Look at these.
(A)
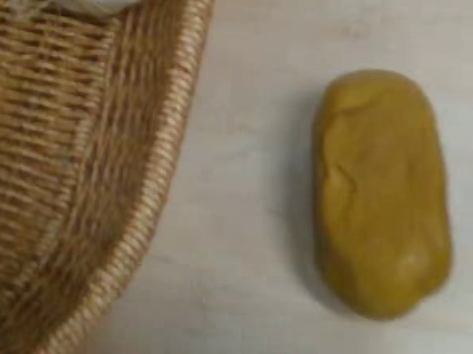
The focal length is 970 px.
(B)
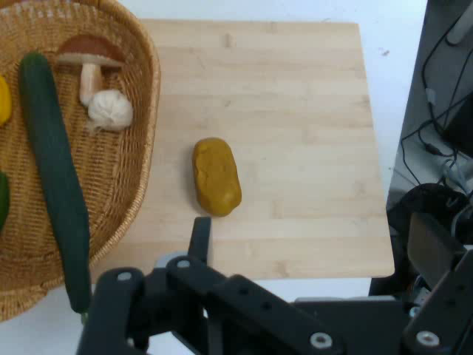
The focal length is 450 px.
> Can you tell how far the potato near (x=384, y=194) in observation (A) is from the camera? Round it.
roughly 0.35 m
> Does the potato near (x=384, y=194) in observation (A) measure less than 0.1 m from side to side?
yes
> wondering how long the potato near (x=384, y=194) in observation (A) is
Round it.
roughly 0.09 m
